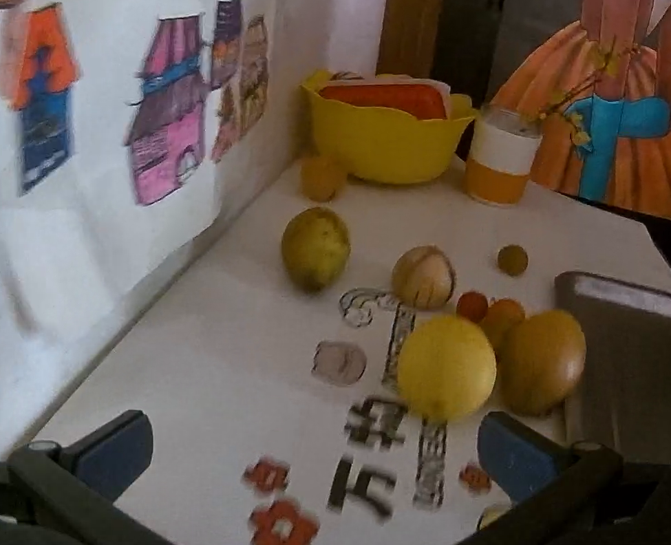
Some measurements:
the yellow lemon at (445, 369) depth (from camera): 10.4in.
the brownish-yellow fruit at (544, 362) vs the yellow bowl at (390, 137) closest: The brownish-yellow fruit.
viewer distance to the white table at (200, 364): 11.5in.
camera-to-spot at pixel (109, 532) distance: 2.5in.
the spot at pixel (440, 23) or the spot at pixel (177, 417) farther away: The spot at pixel (440, 23).
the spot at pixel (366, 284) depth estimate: 15.7in.
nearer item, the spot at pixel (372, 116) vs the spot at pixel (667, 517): The spot at pixel (667, 517).
